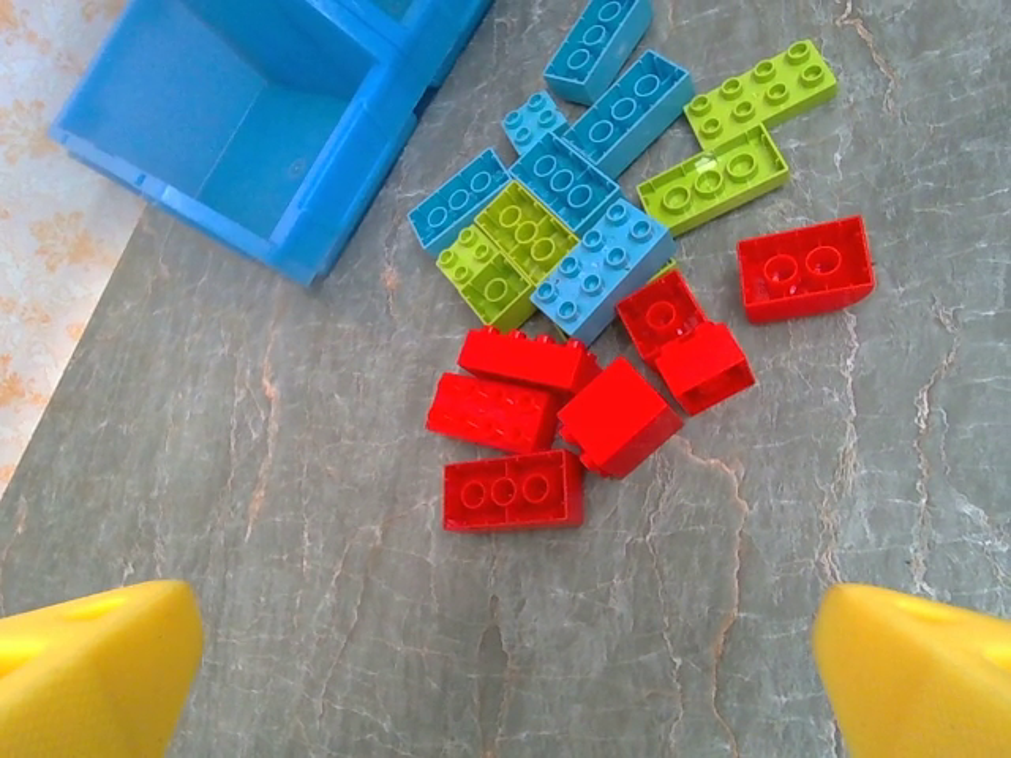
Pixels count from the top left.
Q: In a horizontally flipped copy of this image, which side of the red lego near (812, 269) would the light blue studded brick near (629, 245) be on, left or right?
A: Right.
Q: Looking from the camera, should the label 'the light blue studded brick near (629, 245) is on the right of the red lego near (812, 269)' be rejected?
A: Yes.
